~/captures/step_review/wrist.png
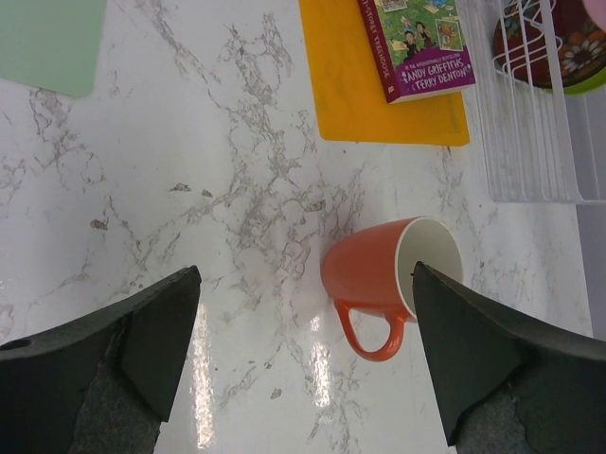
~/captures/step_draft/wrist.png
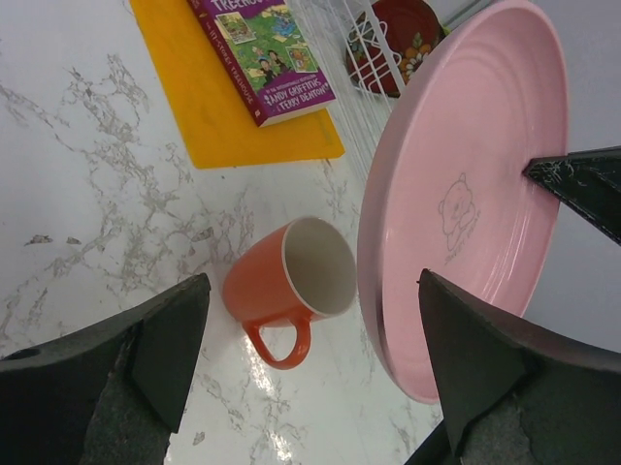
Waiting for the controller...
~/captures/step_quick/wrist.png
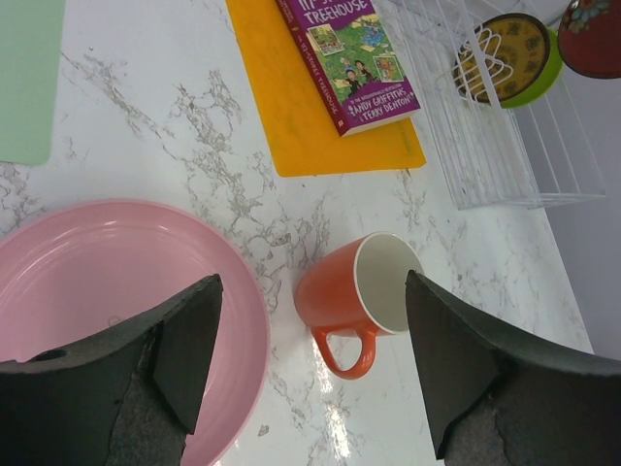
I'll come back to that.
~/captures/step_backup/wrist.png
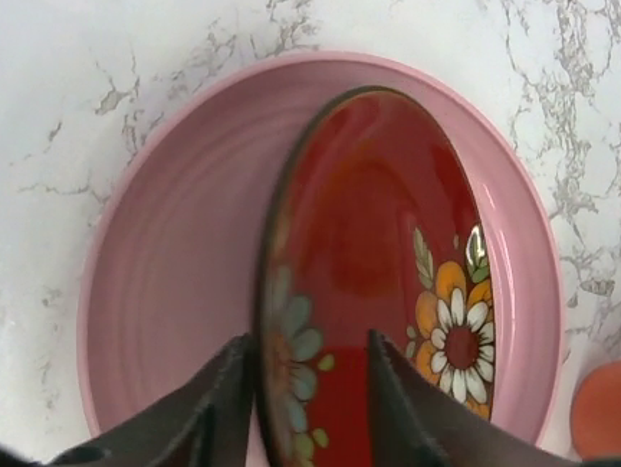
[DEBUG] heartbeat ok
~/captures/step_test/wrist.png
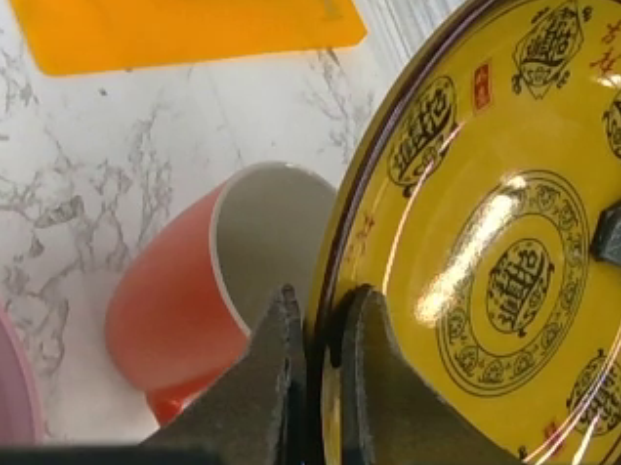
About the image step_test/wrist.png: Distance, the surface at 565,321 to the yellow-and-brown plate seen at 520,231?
~3.4 cm.
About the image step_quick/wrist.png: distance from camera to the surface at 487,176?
~65.6 cm.
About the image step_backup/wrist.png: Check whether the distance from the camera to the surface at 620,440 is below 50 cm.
Yes.
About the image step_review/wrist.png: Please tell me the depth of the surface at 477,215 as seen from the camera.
~51.1 cm.
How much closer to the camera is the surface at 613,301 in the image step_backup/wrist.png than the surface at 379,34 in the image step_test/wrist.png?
25.9 cm.
